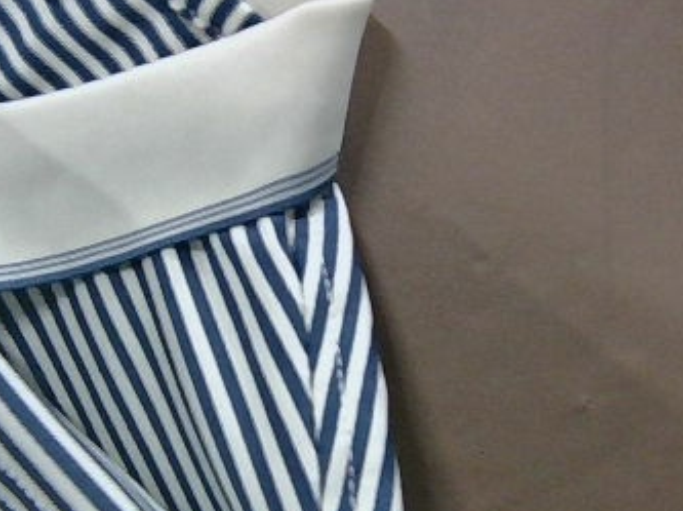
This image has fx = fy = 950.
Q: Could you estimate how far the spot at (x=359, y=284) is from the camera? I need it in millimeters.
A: 202 mm.
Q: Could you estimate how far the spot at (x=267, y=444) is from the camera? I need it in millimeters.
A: 195 mm.
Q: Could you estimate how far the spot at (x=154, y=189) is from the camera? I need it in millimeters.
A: 209 mm.
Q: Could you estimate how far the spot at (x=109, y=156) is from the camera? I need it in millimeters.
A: 211 mm.
